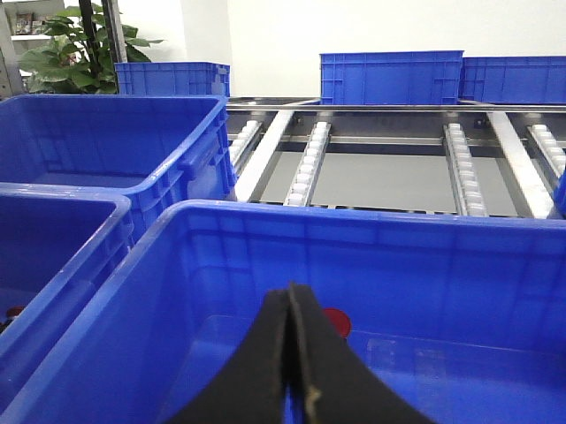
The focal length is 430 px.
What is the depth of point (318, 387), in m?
0.071
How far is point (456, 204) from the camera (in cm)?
69.5
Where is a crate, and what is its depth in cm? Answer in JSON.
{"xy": [408, 77], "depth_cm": 120.5}
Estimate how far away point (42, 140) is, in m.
0.823
